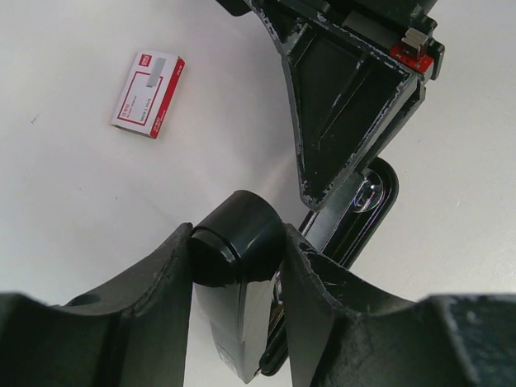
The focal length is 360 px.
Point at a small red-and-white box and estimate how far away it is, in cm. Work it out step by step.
Pixel: (158, 67)
Endpoints: (133, 130), (163, 53)
Span in pixels = √((163 − 133)² + (130 − 53)²) = 83 px
True span ≈ 6.7 cm
Depth = focal length × true span / span in pixels = 360 × 6.7 / 83 = 29.1 cm
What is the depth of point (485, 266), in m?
0.22
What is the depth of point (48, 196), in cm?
30.2
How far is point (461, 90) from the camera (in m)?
0.24
